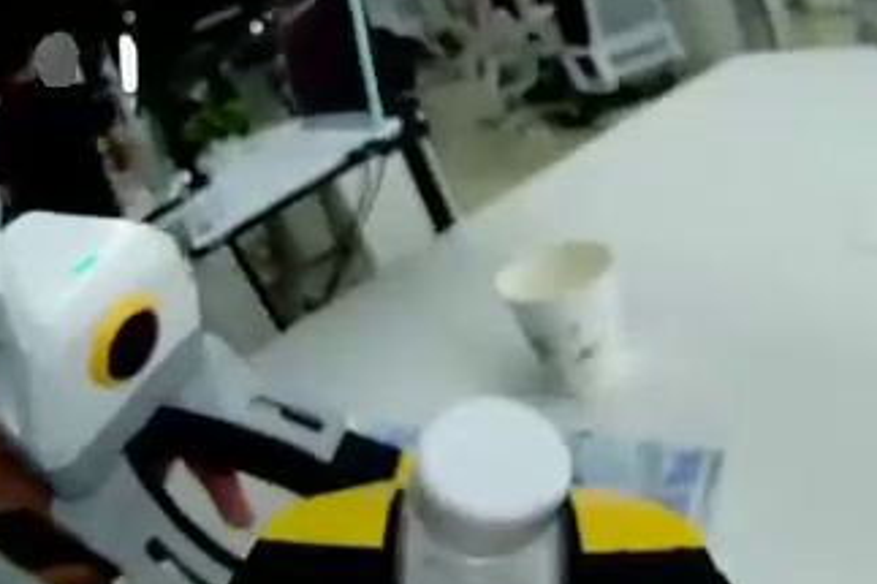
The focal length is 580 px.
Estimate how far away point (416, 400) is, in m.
0.41
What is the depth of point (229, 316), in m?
1.61
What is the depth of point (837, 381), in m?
0.27
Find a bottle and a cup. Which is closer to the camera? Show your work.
Bottle: pixel (479, 539), depth ≈ 9.6 cm
Cup: pixel (557, 316), depth ≈ 31.9 cm
Depths: 9.6 < 31.9
Closer to the camera: bottle
